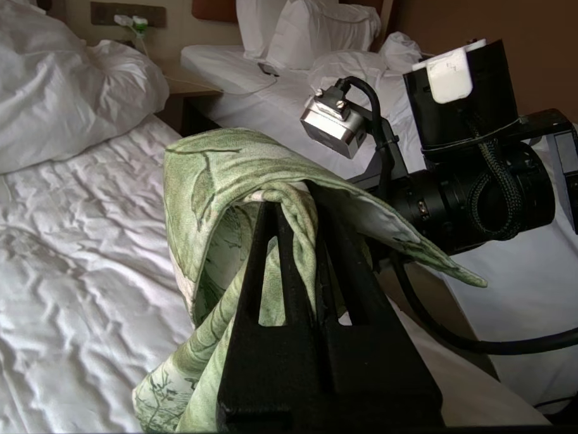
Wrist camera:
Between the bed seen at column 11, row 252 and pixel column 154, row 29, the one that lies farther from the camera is pixel column 154, row 29.
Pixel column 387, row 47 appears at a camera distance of 67.9 inches.
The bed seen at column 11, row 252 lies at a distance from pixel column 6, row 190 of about 7.9 inches.
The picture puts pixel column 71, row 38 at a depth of 38.2 inches.
